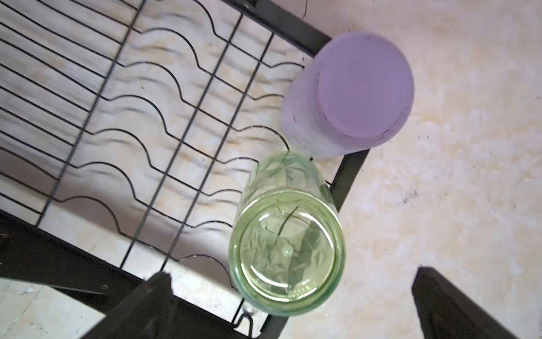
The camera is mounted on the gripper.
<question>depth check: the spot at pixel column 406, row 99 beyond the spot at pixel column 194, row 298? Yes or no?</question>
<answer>No.</answer>
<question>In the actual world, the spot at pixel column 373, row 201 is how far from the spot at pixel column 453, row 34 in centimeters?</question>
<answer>About 21.6 cm.</answer>
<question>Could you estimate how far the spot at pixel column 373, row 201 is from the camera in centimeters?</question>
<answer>About 29.9 cm.</answer>
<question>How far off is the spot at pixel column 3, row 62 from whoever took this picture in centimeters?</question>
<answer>About 26.6 cm.</answer>
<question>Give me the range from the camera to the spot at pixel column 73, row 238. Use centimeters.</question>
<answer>About 29.7 cm.</answer>
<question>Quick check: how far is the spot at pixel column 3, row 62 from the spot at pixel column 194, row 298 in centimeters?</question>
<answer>About 30.0 cm.</answer>
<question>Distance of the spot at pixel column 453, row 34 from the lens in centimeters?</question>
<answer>About 28.1 cm.</answer>
